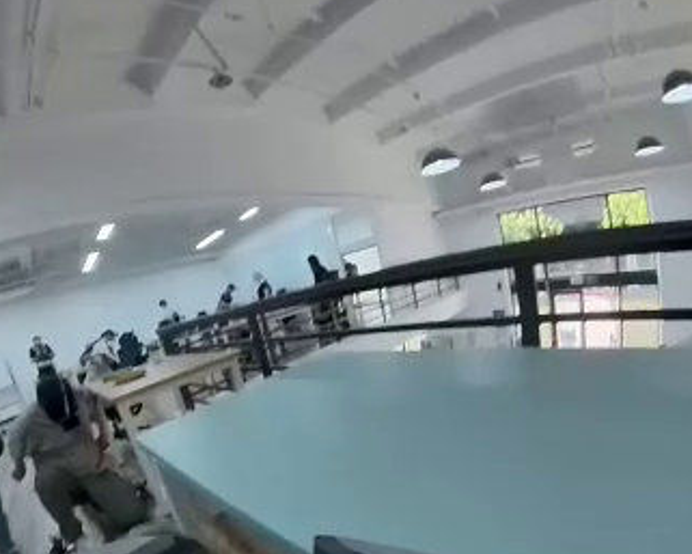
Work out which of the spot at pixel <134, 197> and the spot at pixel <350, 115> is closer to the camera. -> The spot at pixel <134, 197>
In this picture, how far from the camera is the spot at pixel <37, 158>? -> About 2.06 meters
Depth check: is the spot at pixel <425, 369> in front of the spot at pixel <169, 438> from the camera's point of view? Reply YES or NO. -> NO
